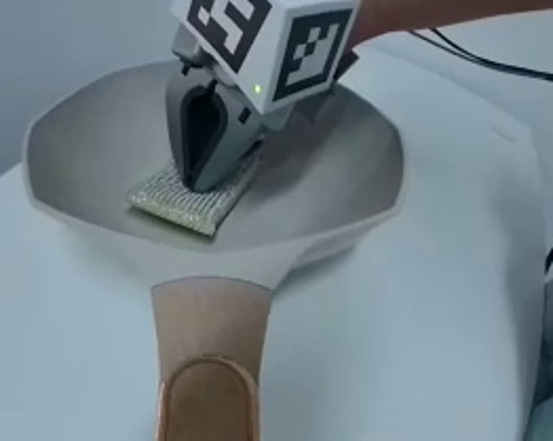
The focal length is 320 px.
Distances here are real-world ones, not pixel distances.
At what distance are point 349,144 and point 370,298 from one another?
0.492 ft

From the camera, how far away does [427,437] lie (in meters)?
0.199

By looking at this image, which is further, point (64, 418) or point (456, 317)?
point (456, 317)

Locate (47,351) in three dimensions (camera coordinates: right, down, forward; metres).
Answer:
(-0.165, 0.087, 0.178)

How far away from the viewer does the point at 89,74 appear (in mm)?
1209

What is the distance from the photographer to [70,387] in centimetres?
16.4

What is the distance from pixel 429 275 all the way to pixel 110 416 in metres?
0.310

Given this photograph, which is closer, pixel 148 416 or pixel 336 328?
pixel 148 416

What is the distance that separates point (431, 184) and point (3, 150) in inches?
52.48

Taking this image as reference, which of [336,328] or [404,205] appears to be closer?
[336,328]

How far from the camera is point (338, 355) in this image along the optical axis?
236mm

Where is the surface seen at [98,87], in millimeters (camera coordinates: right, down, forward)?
(-174, -150, 308)

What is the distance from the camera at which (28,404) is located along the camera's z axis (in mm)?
148

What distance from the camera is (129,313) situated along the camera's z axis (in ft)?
0.702

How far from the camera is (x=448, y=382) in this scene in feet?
0.769

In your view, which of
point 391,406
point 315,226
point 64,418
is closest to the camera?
point 64,418

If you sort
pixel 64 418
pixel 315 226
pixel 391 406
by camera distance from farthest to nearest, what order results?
pixel 315 226, pixel 391 406, pixel 64 418

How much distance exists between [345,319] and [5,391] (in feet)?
0.901

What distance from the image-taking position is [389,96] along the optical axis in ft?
2.115

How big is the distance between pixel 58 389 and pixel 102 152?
0.236 m

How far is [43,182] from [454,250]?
39.8cm

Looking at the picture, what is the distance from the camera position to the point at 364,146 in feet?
1.053

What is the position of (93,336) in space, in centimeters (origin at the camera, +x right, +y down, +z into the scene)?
(-13.1, 7.9, 19.4)
